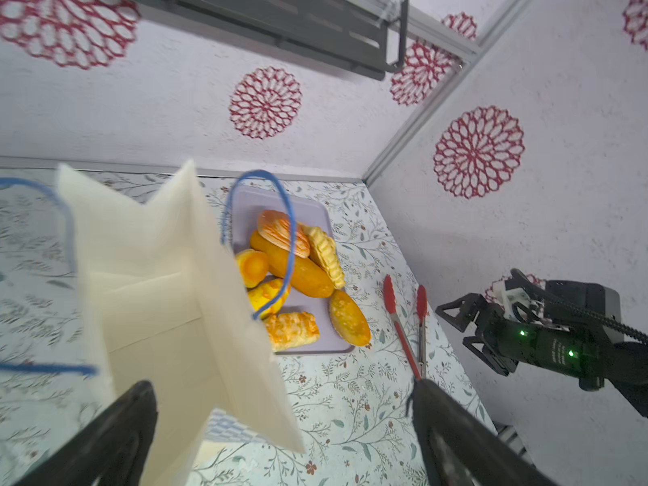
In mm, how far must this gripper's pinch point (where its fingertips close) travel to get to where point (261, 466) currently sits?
422

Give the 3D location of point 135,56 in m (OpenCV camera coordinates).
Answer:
(-0.319, -0.296, 0.417)

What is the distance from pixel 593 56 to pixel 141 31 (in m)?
0.800

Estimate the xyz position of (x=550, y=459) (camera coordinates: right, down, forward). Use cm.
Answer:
(49.3, 44.7, 68.0)

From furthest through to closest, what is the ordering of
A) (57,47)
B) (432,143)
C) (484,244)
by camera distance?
(432,143) → (484,244) → (57,47)

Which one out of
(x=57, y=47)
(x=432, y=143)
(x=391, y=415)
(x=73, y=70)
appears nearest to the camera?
(x=57, y=47)

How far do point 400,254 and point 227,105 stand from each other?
0.607 m

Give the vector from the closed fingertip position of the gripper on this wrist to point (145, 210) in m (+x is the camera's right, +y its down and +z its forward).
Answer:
(-0.165, -0.081, 0.156)

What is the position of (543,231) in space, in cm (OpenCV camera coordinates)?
(46.5, -2.4, 65.7)

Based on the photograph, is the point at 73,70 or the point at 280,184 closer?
the point at 73,70

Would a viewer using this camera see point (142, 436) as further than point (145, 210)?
No

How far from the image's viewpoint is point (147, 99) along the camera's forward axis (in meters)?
0.477

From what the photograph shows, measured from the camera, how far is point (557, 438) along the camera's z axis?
66.7 cm

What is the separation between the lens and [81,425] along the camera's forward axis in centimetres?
31.7

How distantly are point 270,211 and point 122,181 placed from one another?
0.311 m

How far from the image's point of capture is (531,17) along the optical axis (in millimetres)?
631

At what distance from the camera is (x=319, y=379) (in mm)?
525

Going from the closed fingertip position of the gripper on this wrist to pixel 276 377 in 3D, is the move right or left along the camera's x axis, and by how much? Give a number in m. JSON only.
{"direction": "left", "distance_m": 0.026}

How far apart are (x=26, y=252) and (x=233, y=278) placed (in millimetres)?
404

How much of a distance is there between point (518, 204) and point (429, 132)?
298 millimetres

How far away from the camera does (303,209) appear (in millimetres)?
733

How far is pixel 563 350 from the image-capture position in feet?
1.375

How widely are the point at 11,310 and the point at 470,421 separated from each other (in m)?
0.548

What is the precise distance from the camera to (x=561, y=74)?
607 millimetres

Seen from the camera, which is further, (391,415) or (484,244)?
(484,244)

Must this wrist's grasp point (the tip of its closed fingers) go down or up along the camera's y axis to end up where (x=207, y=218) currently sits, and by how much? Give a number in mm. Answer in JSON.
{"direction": "up", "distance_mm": 73}

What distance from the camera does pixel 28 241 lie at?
37.7 centimetres
